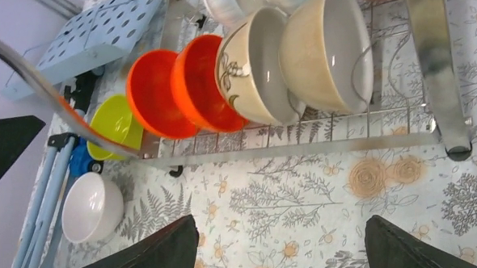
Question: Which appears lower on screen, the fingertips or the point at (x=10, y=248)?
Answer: the point at (x=10, y=248)

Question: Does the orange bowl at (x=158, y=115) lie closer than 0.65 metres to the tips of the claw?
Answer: yes

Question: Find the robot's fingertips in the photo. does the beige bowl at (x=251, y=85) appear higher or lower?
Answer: higher

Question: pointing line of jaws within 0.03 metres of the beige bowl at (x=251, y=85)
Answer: no

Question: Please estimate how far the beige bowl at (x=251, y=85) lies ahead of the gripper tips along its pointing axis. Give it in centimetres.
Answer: 17.9 centimetres

